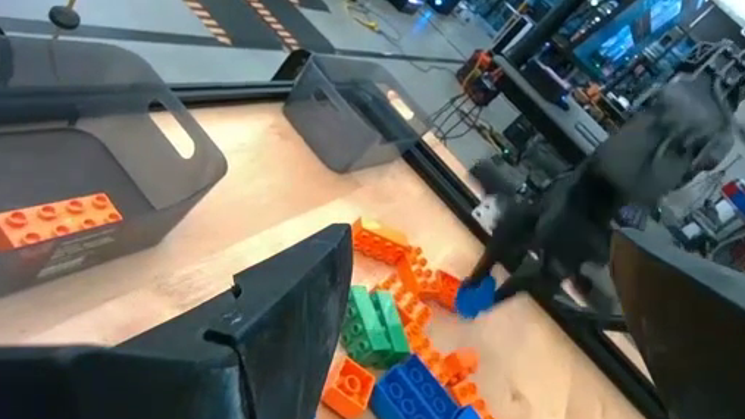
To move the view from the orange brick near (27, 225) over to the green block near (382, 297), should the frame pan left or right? right
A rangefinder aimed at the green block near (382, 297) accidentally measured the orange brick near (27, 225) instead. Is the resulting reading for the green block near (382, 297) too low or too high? too low
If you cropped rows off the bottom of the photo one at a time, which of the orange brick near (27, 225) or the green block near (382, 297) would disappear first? the green block
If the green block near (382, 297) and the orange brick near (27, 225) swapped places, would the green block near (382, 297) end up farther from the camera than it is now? no
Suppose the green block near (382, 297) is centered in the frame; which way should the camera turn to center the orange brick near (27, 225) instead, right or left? left
